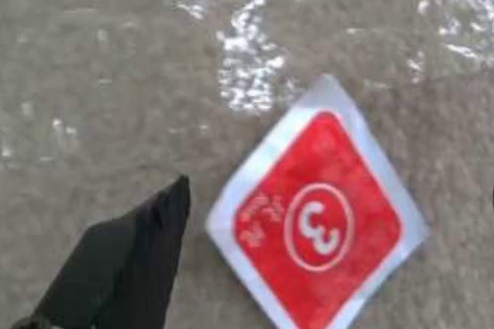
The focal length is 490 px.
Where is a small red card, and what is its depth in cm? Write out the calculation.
Pixel: (317, 219)
Edges: (246, 162), (384, 277)
Size in pixels = sqrt((384 - 246)^2 + (277 - 162)^2) = 180 px
Real size: about 5.6 cm
Distance = focal length * real size / size in pixels = 490 * 5.6 / 180 = 15.2 cm
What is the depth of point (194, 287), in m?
0.155
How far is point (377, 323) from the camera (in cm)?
17.2
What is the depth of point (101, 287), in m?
0.091
